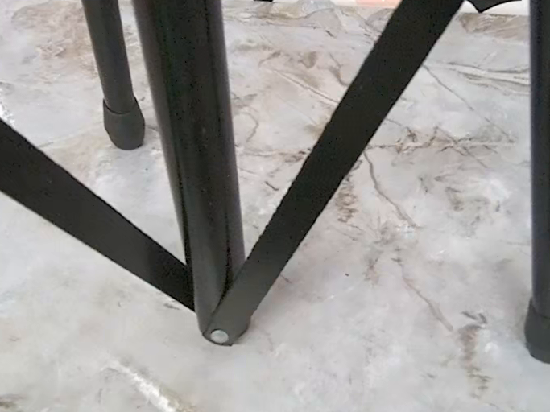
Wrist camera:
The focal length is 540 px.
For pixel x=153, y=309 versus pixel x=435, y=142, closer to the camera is pixel x=153, y=309.
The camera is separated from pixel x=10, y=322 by 20.7 cm.
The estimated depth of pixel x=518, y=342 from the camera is 19.3 cm.
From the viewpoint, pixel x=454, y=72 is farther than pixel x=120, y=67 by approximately 8.0 cm.
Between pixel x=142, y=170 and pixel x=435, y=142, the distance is 14.6 cm.
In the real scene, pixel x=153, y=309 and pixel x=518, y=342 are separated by 14.0 cm, point to point.
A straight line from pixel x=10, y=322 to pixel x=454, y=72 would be 26.6 cm long.
